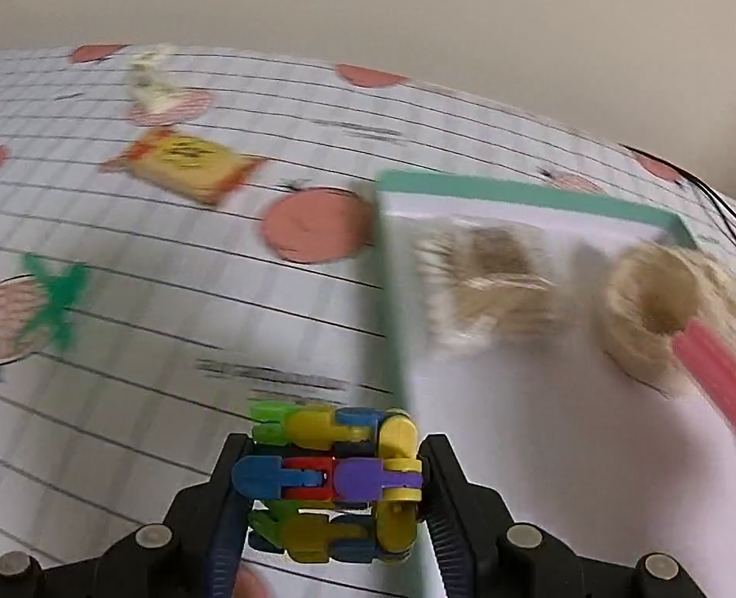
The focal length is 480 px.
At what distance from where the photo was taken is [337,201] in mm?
289

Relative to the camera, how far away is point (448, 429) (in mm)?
204

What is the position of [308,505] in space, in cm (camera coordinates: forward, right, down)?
(9.5, -1.2, 4.4)

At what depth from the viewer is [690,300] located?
8.64 inches

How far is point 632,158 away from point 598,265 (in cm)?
19.3

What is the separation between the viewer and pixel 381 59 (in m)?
0.454

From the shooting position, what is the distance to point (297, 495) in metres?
0.089

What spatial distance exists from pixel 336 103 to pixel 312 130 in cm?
4.8

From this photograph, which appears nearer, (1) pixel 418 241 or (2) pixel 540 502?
(2) pixel 540 502

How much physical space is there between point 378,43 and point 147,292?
35.8cm

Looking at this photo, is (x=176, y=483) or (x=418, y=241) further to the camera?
(x=418, y=241)

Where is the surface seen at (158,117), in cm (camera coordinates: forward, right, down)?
(33.0, -16.1, -14.5)

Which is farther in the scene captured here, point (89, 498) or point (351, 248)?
point (351, 248)

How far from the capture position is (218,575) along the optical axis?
69mm

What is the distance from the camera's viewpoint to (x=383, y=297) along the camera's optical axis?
0.816 ft

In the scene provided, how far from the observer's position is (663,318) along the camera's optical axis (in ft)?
0.791

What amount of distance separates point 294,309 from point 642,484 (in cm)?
19.9

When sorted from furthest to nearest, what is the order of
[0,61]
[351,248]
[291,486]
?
[0,61] > [351,248] > [291,486]

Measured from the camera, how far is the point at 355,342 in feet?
0.752

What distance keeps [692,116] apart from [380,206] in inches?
16.58

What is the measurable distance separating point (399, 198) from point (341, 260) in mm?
52

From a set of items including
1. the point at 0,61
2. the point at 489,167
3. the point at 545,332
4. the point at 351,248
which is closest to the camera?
the point at 545,332

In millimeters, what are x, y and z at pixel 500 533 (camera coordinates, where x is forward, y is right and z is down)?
(78, 25, 43)
